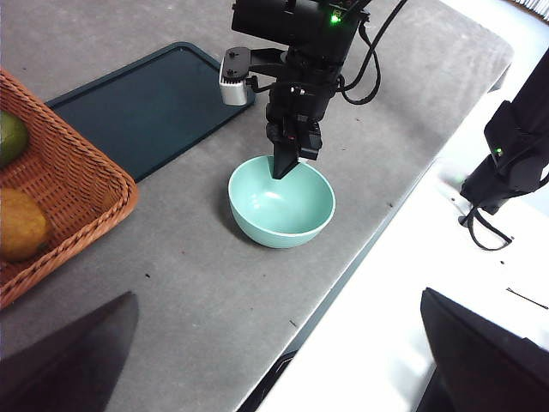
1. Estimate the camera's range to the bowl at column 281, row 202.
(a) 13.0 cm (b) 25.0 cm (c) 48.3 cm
c
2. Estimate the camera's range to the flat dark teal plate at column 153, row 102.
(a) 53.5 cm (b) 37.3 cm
a
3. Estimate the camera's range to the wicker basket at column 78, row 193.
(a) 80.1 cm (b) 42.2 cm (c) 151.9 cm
b
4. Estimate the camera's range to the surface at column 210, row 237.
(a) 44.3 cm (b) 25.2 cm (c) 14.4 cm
a
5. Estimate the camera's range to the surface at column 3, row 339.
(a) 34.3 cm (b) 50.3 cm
a
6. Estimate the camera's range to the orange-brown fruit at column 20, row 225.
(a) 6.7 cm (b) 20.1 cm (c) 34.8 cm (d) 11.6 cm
c
